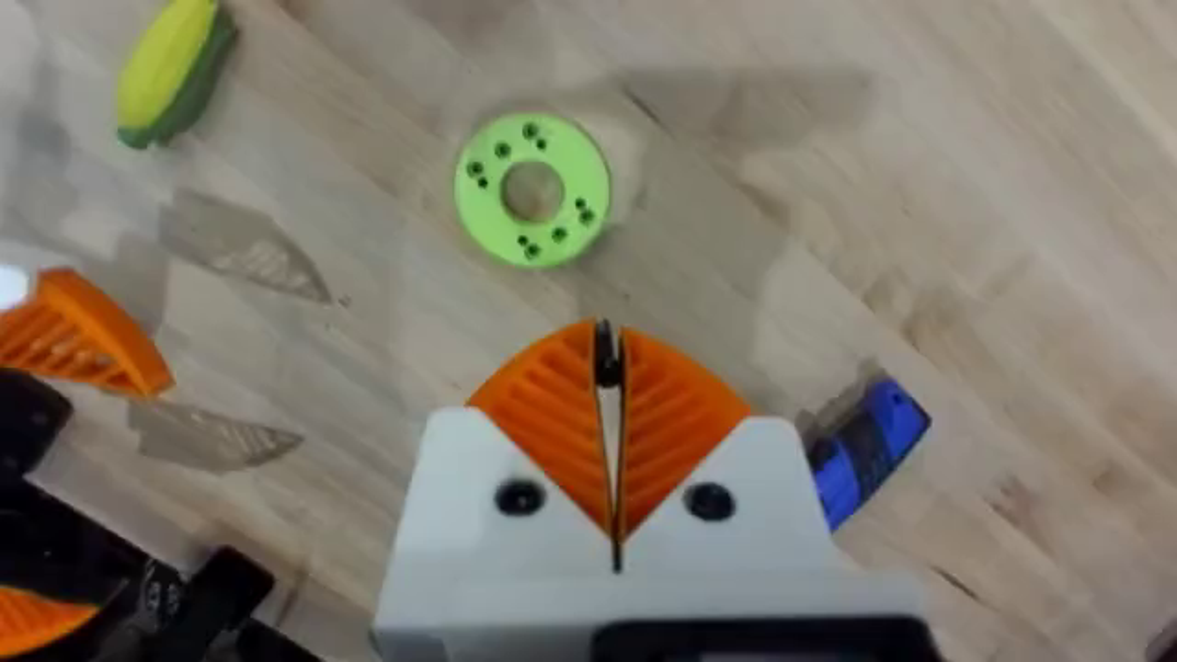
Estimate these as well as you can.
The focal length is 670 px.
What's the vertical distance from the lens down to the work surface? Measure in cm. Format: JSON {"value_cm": 40.9}
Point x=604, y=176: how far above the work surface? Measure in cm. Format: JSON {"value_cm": 1.7}
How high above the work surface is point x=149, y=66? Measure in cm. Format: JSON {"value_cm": 3.7}
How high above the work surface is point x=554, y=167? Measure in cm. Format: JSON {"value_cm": 1.9}
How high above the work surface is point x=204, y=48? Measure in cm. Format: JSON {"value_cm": 2.1}
